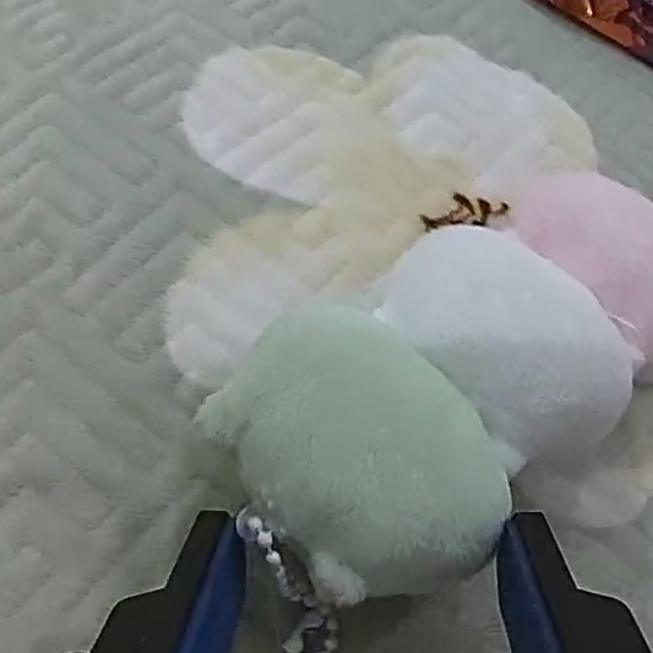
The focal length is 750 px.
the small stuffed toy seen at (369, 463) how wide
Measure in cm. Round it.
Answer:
About 4 centimeters, judging by the image.
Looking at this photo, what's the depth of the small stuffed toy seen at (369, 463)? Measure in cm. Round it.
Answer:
That's 12 centimeters.
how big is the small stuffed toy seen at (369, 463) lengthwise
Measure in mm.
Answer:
Looks like 52 millimeters.
